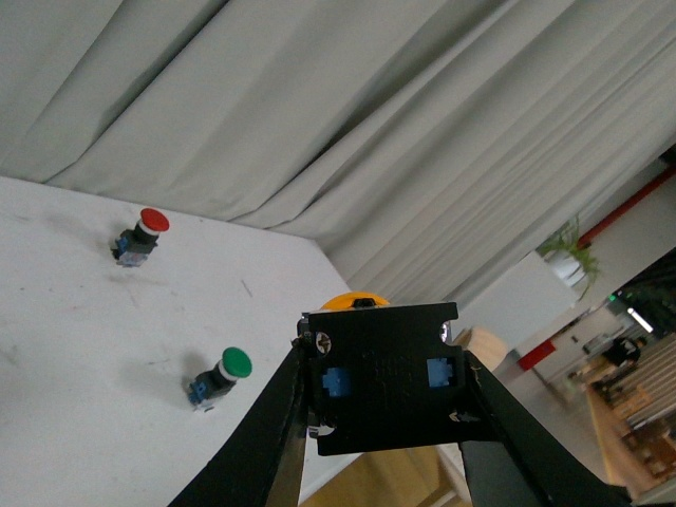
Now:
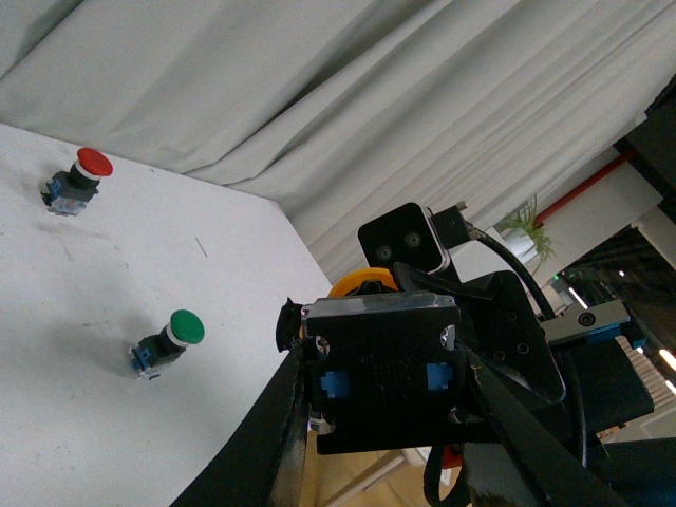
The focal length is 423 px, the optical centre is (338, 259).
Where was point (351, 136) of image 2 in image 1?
[381, 175]
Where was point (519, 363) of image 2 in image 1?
moved
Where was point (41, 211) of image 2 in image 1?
[111, 265]
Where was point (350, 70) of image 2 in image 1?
[375, 117]
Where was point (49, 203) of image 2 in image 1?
[117, 257]
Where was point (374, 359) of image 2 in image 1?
moved
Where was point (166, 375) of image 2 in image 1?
[219, 407]
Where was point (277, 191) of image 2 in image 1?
[314, 231]
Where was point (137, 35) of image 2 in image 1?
[188, 110]
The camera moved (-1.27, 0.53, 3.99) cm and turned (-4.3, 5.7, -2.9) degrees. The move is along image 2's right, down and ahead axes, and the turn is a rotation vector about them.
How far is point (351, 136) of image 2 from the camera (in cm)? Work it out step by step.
In image 1: (381, 175)
Lens distortion: small
With the camera's turn undone = (381, 175) rotated by (4.3, -5.7, 2.9) degrees = (344, 143)
Shift in x = 344 − 351 = -7 px, too small to triangulate
Depth ≈ 86.8 cm
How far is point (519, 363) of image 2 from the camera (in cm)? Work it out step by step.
In image 1: it moved, so can't triangulate
Depth ≈ 17.0 cm
